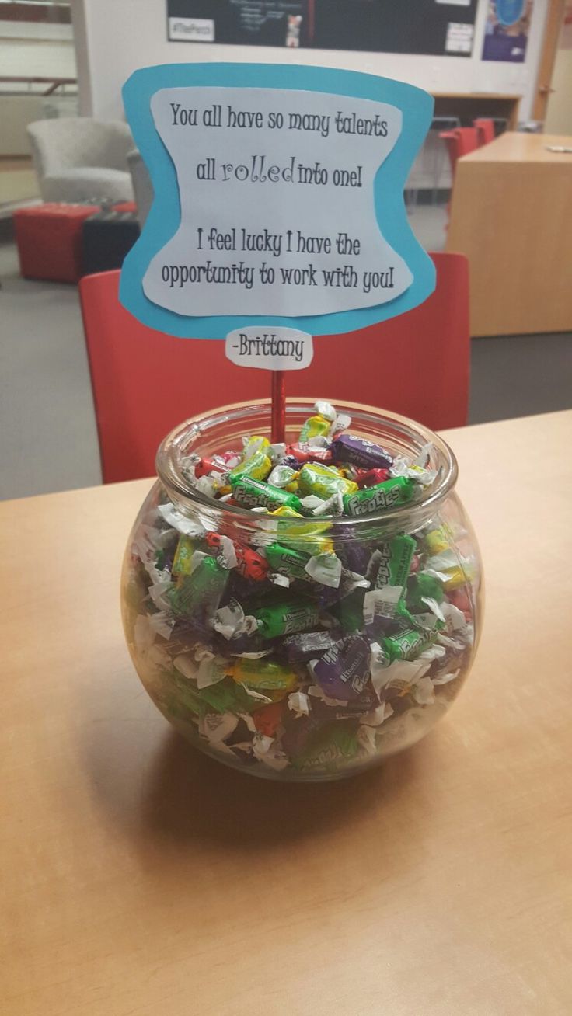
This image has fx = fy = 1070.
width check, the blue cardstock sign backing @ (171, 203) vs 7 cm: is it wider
Yes

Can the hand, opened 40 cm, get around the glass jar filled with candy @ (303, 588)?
Yes

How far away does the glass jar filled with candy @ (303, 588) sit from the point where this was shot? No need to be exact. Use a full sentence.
The picture puts the glass jar filled with candy @ (303, 588) at a depth of 49 cm.

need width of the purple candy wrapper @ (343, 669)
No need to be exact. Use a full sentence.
The true width of the purple candy wrapper @ (343, 669) is 3 cm.

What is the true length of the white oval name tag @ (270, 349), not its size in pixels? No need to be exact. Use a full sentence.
The object referred to as the white oval name tag @ (270, 349) is roughly 4 cm long.

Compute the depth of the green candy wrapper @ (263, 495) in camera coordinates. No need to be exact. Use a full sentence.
The green candy wrapper @ (263, 495) sits 51 cm from the camera.

